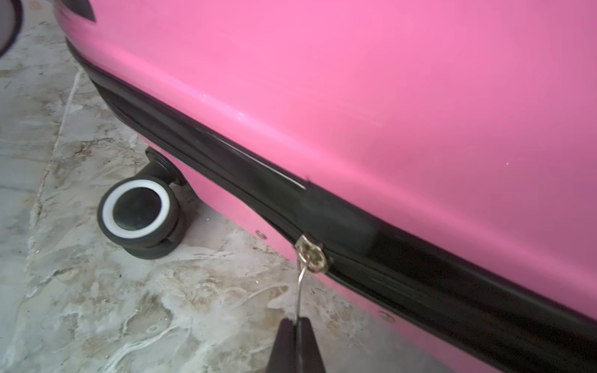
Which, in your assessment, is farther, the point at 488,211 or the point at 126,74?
the point at 126,74

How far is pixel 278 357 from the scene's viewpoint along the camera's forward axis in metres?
0.072

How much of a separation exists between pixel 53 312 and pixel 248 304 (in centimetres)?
15.9

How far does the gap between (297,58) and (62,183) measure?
32.4cm

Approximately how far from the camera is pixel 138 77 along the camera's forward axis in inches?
3.68

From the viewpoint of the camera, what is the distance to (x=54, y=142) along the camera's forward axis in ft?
0.972

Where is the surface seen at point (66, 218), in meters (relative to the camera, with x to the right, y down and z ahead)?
(-0.230, 0.030, 0.243)

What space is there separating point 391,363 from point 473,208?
0.166 m

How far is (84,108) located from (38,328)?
25.2 centimetres

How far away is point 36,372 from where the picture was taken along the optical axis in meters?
0.179

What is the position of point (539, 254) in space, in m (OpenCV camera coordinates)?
(0.058, 0.015, 0.061)

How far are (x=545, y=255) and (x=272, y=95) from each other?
3.08 inches

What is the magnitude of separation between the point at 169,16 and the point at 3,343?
0.272 m

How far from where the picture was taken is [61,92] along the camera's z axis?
344 millimetres

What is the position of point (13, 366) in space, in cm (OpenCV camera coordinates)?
(-21.1, 12.4, 18.1)

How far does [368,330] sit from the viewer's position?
0.191 metres

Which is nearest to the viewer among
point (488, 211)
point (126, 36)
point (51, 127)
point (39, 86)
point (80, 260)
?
point (488, 211)

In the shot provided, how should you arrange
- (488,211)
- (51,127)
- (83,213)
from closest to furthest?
(488,211) → (83,213) → (51,127)

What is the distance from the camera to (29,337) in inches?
7.48

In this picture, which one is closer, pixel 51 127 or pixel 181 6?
pixel 181 6

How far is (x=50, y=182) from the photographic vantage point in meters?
0.265

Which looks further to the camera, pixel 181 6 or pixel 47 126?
pixel 47 126

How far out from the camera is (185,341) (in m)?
0.188
